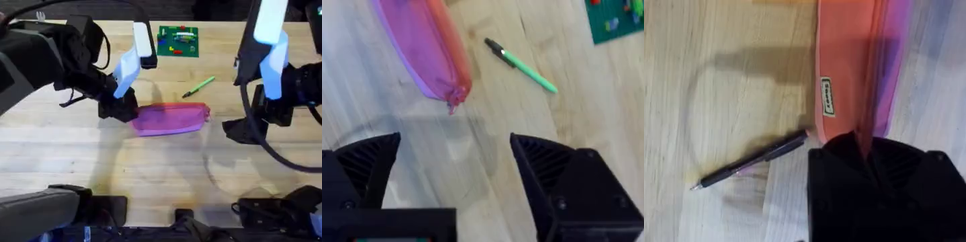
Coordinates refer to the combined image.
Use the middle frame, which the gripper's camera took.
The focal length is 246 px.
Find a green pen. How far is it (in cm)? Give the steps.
Position in the image: (523, 67)
Endpoints: (484, 40), (555, 92)
Size in the image = √((555 - 484)² + (92 - 40)²) = 88 px
Physical size ≈ 14.4 cm
Depth = focal length · physical size / size in the image = 246 · 14.4 / 88 = 40.3 cm
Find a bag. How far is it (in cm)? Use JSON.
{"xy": [424, 47], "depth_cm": 28.8}
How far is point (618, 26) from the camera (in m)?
0.415
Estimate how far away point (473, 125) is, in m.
0.385
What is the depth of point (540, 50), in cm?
39.7
